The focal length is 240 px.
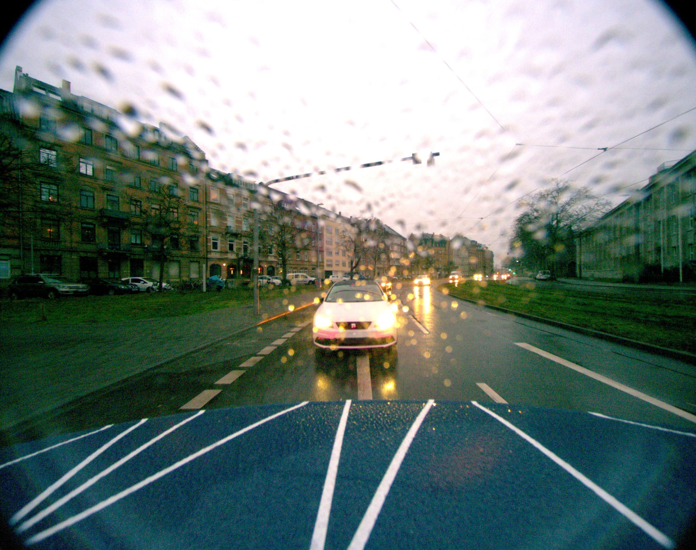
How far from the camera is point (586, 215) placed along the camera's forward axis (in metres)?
41.6

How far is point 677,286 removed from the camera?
18870mm

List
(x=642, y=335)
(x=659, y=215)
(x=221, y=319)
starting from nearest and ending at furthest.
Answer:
(x=642, y=335) → (x=221, y=319) → (x=659, y=215)

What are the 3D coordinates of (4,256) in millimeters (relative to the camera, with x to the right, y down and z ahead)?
(-30534, -1880, 21640)

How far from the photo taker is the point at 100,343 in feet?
19.8

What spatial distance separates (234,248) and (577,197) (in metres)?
53.4

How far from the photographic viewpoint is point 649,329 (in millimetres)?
6442

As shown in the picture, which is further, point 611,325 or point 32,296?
point 32,296

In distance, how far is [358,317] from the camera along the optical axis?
5120 millimetres

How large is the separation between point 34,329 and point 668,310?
21433 mm

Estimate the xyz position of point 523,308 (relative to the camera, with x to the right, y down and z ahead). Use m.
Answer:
(7.37, 1.29, 10.35)

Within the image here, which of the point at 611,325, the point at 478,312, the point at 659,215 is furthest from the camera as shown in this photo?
the point at 659,215

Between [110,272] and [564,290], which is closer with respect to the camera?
[564,290]

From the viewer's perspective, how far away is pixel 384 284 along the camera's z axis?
26.1 metres

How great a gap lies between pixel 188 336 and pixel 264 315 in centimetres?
347

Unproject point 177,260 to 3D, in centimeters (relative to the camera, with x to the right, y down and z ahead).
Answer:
(-2304, -224, 3279)

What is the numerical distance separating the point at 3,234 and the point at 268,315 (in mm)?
29659

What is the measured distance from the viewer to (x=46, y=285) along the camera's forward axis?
15.6 meters

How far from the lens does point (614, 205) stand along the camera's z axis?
121 feet

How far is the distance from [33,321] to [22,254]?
76.6ft

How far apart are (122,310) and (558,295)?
2433cm

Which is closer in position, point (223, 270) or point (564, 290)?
point (564, 290)

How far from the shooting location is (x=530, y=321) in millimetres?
7653
